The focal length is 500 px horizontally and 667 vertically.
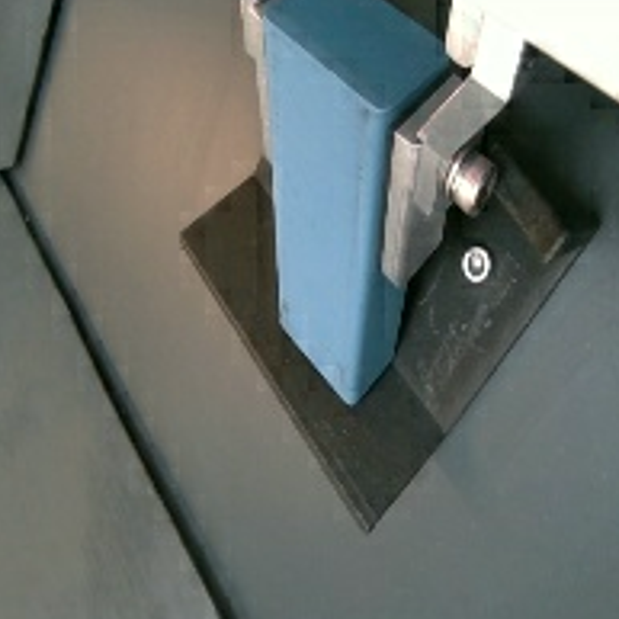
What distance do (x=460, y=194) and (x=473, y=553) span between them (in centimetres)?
12.9

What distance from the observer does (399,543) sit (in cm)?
21.2

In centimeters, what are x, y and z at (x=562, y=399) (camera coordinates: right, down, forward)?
(8.7, 2.3, 17.0)

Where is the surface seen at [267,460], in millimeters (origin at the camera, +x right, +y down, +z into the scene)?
(-20, 56, 250)

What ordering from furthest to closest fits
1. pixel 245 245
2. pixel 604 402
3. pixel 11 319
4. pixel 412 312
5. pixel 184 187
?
pixel 11 319
pixel 184 187
pixel 245 245
pixel 412 312
pixel 604 402

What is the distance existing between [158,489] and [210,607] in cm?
6.3

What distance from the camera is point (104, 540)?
0.282m

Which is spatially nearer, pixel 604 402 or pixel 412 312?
pixel 604 402

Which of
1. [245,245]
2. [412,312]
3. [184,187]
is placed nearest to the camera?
[412,312]

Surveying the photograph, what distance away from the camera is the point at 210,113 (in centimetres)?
25.0

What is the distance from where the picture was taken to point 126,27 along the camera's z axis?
280 mm

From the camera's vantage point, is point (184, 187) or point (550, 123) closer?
point (550, 123)

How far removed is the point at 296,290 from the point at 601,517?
118 mm

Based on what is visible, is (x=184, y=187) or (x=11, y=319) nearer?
(x=184, y=187)

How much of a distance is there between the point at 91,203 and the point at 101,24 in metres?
0.081

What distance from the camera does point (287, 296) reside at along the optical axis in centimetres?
17.8

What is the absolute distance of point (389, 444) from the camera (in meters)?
0.186

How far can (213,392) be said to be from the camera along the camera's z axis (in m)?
0.268

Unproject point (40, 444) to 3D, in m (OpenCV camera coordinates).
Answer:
(-0.159, 0.060, 0.300)

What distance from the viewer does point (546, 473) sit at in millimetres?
175

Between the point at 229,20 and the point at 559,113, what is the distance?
15.4cm

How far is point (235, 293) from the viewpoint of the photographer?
0.679ft

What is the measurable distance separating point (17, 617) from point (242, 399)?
149mm
